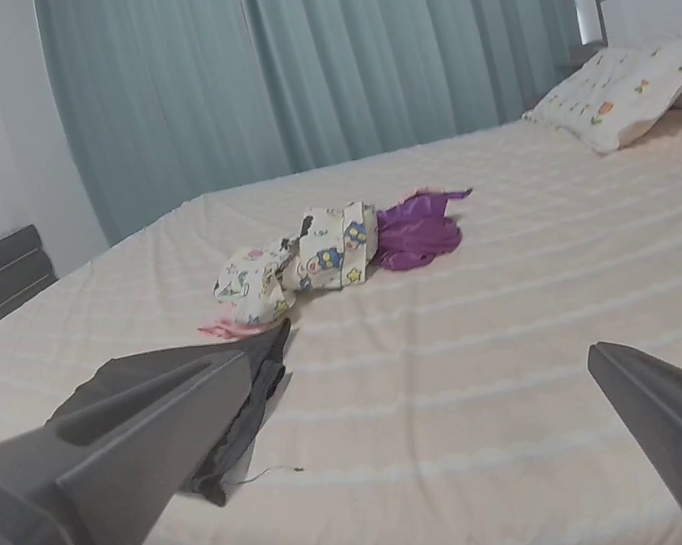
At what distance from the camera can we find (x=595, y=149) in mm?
733

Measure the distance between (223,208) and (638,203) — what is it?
133.3 cm

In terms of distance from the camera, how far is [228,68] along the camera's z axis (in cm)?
178.4

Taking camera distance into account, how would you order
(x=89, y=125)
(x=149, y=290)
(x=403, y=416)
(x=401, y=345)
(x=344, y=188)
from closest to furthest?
1. (x=403, y=416)
2. (x=401, y=345)
3. (x=149, y=290)
4. (x=344, y=188)
5. (x=89, y=125)

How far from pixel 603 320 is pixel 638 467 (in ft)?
0.581

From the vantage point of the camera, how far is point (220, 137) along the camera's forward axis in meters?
1.997

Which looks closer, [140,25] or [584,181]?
[584,181]

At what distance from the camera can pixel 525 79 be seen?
1.502 metres

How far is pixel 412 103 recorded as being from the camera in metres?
1.671

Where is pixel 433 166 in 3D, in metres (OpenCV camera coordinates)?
(0.282, -0.319, 1.087)

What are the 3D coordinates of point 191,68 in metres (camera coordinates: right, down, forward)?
(-0.880, -1.073, 1.834)

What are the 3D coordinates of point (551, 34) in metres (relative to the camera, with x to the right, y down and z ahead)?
(0.999, -1.105, 1.349)

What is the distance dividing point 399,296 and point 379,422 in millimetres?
213

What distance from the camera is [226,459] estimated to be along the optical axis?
0.368 m

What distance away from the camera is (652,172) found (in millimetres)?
552

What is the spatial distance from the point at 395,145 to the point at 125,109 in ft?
5.591

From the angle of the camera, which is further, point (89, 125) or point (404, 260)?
point (89, 125)

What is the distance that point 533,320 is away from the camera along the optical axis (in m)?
0.402

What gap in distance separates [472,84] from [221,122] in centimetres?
137.4

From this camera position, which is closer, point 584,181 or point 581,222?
point 581,222

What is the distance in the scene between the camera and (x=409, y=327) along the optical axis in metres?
0.473

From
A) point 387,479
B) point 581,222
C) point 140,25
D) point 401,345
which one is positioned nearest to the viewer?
point 387,479

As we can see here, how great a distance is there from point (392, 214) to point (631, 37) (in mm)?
1095
